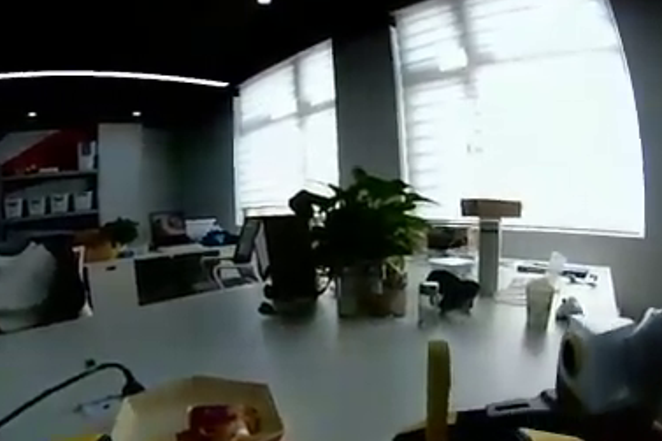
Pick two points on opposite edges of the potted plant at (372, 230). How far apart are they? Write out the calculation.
True size ≈ 34.0 cm
Edges: (351, 184), (405, 303)
Apparent size = √((405 − 351)² + (303 − 184)²) = 131 px
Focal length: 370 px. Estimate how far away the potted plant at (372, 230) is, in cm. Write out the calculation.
Distance from the camera = focal length × true size ÷ apparent size = 370 × 34.0 ÷ 131 = 96.0 cm
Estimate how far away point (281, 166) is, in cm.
360.3
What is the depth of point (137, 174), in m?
4.54
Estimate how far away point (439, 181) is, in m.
2.41
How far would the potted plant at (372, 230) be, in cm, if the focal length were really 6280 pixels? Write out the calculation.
Distance from the camera = focal length × true size ÷ apparent size = 6280 × 34.0 ÷ 131 = 1629.9 cm
